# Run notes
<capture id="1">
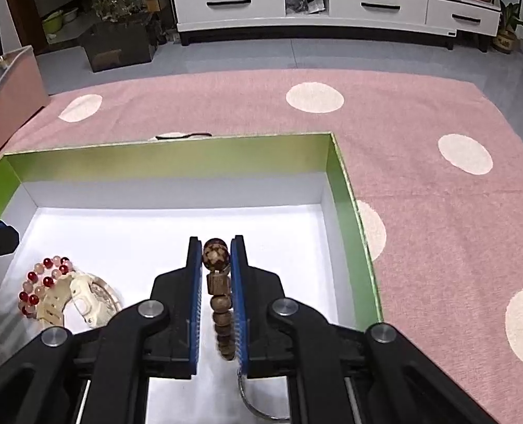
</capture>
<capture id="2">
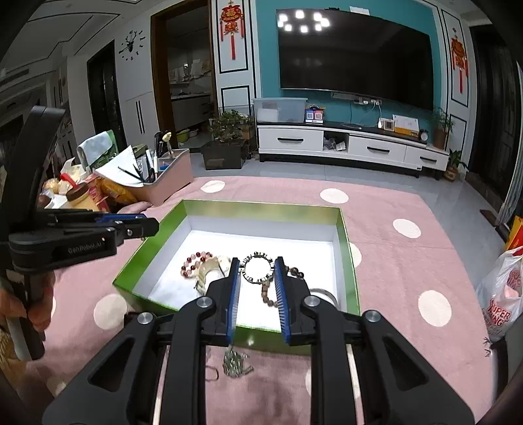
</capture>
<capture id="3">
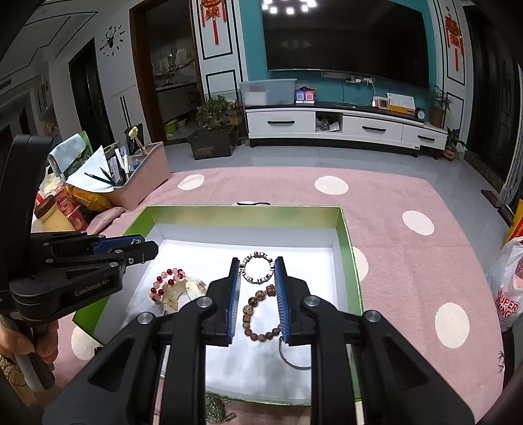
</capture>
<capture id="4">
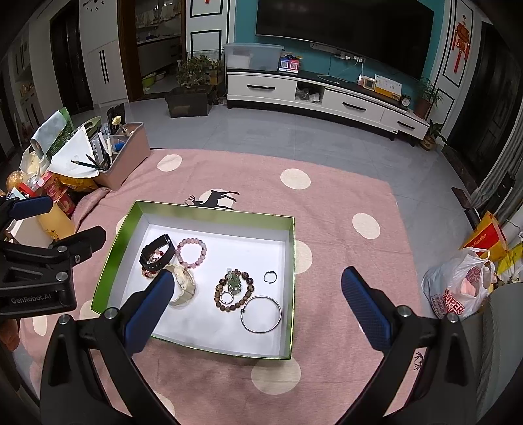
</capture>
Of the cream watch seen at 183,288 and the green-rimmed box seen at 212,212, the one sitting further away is the green-rimmed box.
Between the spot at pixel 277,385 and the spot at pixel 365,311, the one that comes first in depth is the spot at pixel 365,311.
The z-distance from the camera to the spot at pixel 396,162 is 1405 millimeters.
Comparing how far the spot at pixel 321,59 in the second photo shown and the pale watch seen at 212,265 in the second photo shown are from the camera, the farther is the spot at pixel 321,59 in the second photo shown.
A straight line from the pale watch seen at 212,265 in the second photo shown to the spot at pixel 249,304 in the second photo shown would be 84 millimeters long.
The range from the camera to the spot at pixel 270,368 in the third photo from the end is 174 millimeters.
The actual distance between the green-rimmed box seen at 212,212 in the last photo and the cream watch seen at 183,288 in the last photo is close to 126 millimeters.
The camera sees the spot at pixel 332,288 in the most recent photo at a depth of 311 millimeters.
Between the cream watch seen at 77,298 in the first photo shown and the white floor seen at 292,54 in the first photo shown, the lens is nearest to the cream watch.
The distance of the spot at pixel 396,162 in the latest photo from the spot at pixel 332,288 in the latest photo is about 1630 millimeters.
